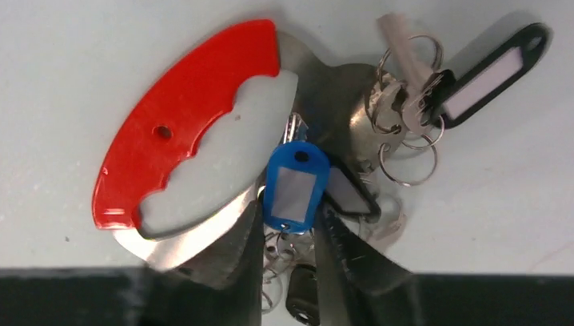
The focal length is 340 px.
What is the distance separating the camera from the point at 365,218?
0.494ft

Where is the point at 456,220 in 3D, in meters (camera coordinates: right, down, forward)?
(0.081, 0.028, 0.163)

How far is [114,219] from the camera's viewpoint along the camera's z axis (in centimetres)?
16.1

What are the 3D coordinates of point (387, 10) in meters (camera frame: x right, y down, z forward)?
(0.036, -0.055, 0.124)

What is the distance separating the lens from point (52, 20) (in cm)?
12.6

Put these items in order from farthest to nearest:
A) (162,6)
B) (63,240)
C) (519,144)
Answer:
(63,240), (519,144), (162,6)

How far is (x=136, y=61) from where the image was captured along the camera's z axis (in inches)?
5.21

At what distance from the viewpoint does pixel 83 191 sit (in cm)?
15.7

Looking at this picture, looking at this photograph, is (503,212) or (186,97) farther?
(503,212)

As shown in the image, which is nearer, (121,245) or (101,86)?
(101,86)

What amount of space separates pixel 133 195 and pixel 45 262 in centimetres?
6.9

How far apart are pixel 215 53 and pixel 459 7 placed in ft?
0.297

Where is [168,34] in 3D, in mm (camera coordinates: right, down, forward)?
(-44, -48, 128)

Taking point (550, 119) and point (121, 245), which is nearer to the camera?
point (550, 119)

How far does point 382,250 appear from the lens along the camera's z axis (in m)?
0.170

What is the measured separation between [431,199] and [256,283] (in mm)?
97

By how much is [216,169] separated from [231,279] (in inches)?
3.55

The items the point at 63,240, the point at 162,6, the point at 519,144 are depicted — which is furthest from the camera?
the point at 63,240

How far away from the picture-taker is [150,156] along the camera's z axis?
0.479 feet

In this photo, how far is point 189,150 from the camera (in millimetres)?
144

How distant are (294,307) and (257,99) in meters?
0.110

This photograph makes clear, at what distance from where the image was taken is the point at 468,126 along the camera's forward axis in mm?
142

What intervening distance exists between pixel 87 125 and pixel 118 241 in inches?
2.37
